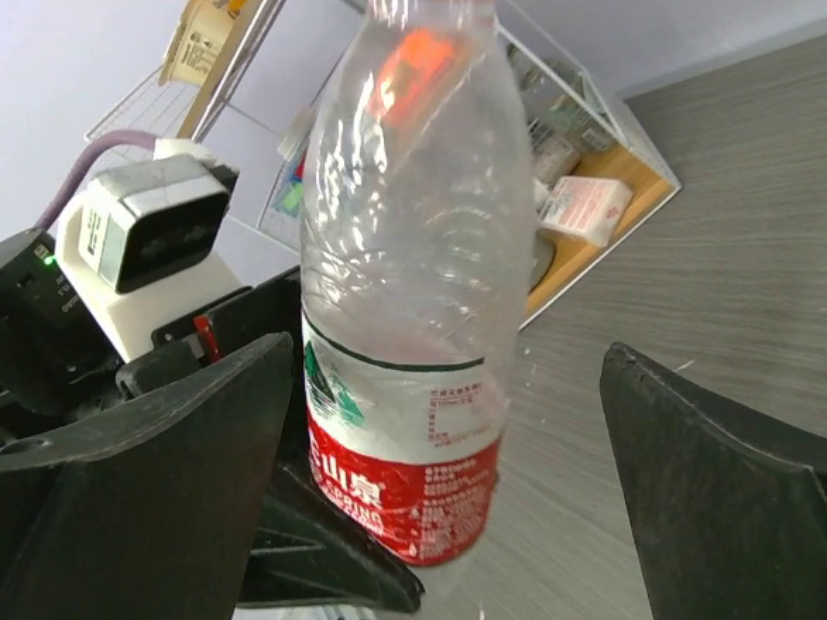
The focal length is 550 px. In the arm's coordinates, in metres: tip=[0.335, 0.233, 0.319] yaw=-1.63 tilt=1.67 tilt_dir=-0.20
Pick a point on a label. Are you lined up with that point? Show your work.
Label: pixel (405, 437)
Going straight down, the gripper lands at: (443, 351)
Gap right in the picture ≈ -0.021 m
Gap up in the picture ≈ -0.015 m
Picture right, in the arm's axes = (cos(yaw), sin(yaw)) = (cos(-1.63), sin(-1.63)) = (-0.059, -0.998)
Picture up, in the arm's axes = (-sin(yaw), cos(yaw)) = (0.998, -0.059)
Move = gap right · picture right + gap up · picture up = -0.021 · (-0.059, -0.998) + (-0.015) · (0.998, -0.059) = (-0.014, 0.022) m
Target = tip + move = (0.335, 0.233) + (-0.014, 0.022) = (0.321, 0.255) m
Length of the move = √((-0.014)² + 0.022²) = 0.026 m
Lined up (within 0.02 m)? 0.026 ≥ 0.02, so no
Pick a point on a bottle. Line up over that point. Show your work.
Bottle: pixel (418, 218)
Going straight down, the gripper lands at: (443, 351)
Gap right in the picture ≈ 0.030 m (as if seen from straight overhead; perspective puts the point's pixel left of the landing spot)
Gap up in the picture ≈ 0.000 m
Picture right, in the arm's axes = (cos(yaw), sin(yaw)) = (cos(-1.63), sin(-1.63)) = (-0.059, -0.998)
Picture up, in the arm's axes = (-sin(yaw), cos(yaw)) = (0.998, -0.059)
Move = gap right · picture right + gap up · picture up = 0.030 · (-0.059, -0.998) + 0.000 · (0.998, -0.059) = (-0.002, -0.030) m
Target = tip + move = (0.335, 0.233) + (-0.002, -0.030) = (0.333, 0.203) m
Length of the move = √((-0.002)² + (-0.030)²) = 0.030 m
Lined up before the move (within 0.02 m)? 0.030 ≥ 0.02, so no
